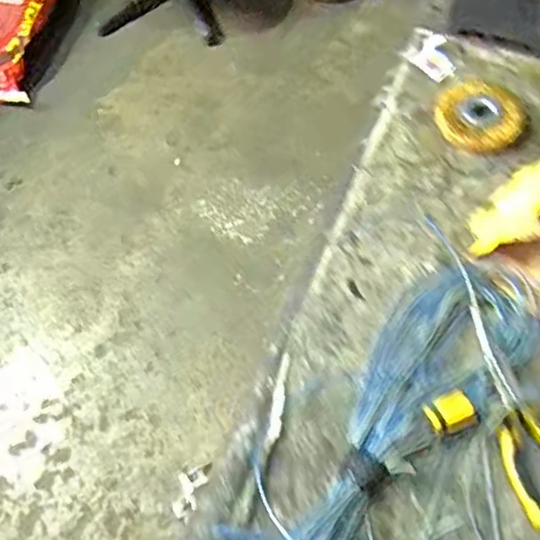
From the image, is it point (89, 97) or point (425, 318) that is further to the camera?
point (89, 97)

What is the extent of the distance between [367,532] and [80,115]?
123.9 centimetres

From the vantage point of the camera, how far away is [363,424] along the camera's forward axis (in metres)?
0.604

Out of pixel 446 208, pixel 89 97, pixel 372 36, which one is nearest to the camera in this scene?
pixel 446 208

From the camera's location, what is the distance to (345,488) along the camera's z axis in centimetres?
57.3

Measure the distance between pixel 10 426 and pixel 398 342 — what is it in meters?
0.828

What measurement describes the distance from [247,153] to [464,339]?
2.993 feet

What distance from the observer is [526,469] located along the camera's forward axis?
57.7 cm

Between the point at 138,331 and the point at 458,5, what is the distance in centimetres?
81.9

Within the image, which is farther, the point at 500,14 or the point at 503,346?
the point at 500,14

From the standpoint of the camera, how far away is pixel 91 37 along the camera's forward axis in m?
1.592

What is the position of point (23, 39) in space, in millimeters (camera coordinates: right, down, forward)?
(-617, -577, 1509)

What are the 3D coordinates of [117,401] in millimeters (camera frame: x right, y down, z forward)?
(-286, 245, 1187)

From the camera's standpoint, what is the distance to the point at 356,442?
59.7cm

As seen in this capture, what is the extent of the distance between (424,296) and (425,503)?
0.199 m

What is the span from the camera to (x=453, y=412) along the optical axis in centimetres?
59.0

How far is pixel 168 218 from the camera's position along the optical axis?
1.358 m

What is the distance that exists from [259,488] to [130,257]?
81.3 cm

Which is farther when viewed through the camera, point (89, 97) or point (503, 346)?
point (89, 97)

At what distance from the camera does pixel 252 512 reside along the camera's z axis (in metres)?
0.576

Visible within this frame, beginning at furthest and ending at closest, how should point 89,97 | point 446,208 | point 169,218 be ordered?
point 89,97
point 169,218
point 446,208

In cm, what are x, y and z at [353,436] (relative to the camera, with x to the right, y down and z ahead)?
(7.8, 15.4, 59.9)

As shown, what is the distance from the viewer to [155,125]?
1478 mm
